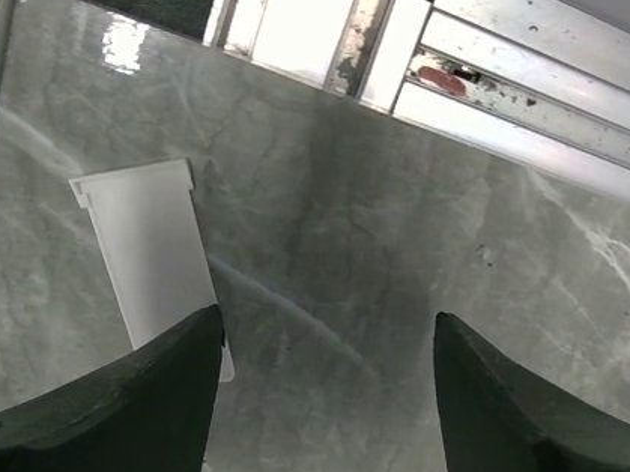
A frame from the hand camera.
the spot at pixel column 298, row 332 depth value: 15.8 cm
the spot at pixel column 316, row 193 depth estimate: 14.6 cm
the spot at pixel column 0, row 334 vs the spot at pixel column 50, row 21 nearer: the spot at pixel column 50, row 21
